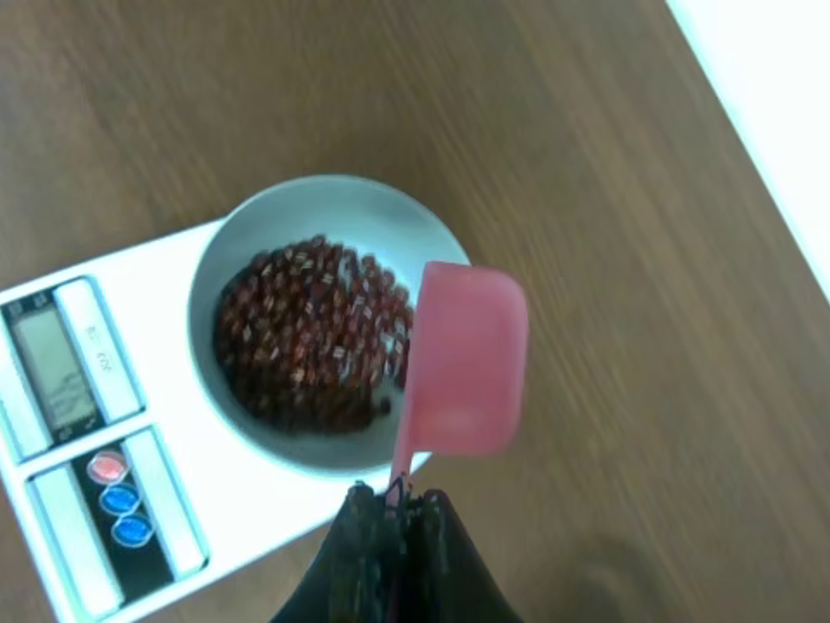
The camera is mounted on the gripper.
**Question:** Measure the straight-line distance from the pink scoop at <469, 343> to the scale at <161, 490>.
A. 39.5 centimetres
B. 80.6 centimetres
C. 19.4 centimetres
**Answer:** C

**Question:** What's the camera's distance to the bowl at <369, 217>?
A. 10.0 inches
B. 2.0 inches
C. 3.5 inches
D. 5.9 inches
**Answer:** A

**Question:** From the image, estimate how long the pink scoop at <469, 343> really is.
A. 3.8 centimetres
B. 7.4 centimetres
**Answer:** A

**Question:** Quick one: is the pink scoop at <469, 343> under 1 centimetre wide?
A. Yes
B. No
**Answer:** B

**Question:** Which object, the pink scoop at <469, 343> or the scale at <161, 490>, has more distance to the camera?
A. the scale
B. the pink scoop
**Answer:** A

